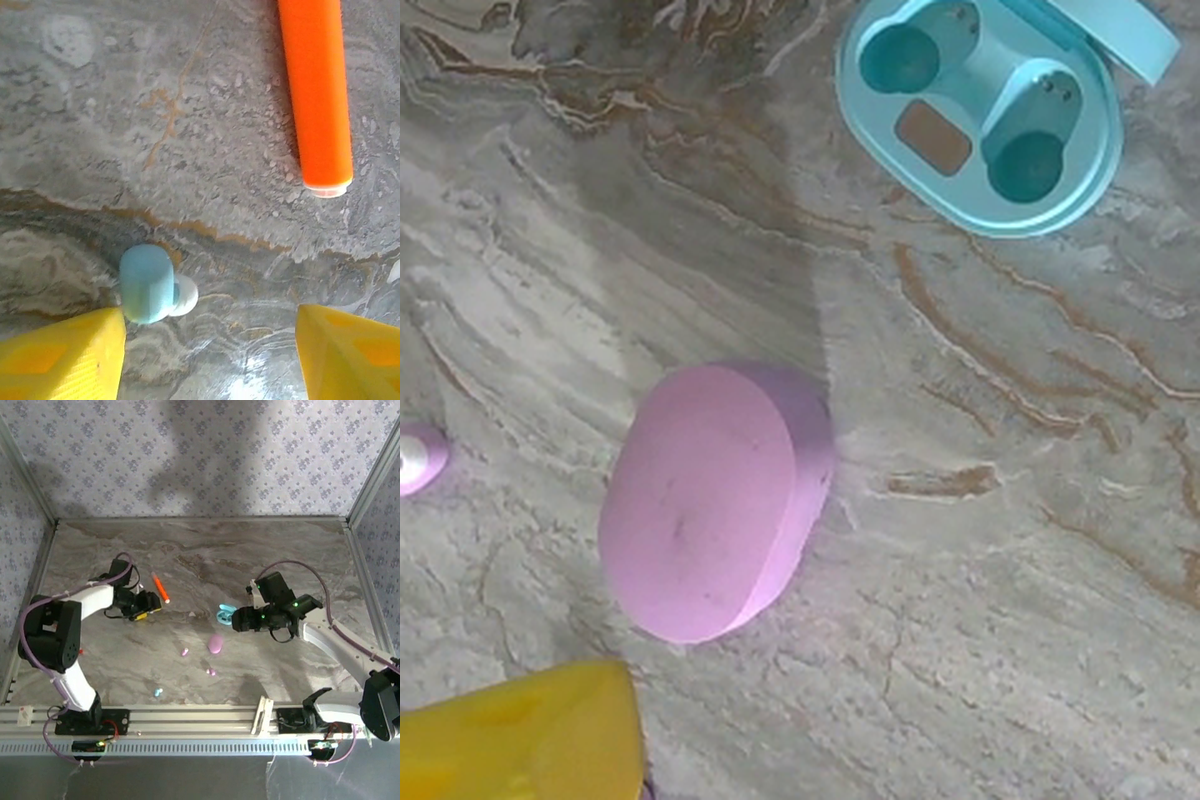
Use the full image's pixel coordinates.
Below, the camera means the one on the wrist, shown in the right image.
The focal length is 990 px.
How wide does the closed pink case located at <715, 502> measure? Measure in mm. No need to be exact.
~42 mm.
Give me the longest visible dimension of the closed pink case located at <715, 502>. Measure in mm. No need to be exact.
~61 mm.
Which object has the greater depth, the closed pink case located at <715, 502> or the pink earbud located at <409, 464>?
The pink earbud.
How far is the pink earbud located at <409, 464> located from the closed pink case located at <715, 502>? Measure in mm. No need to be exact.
~93 mm.
